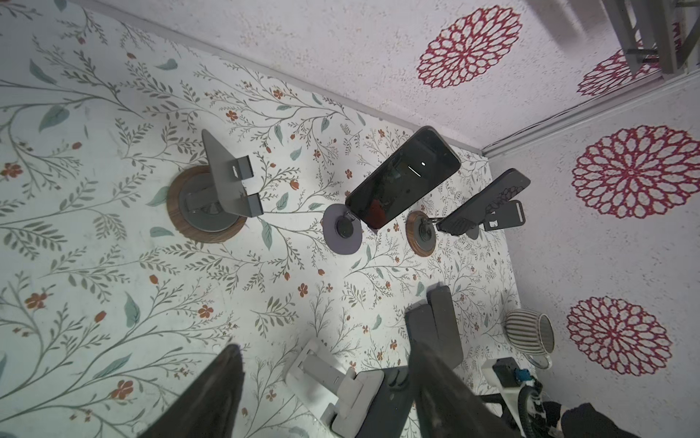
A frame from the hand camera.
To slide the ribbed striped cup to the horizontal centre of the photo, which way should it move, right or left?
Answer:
Left
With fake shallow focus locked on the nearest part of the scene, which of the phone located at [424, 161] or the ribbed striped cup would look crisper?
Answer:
The phone
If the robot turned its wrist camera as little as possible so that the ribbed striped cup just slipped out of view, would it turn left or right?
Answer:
Left
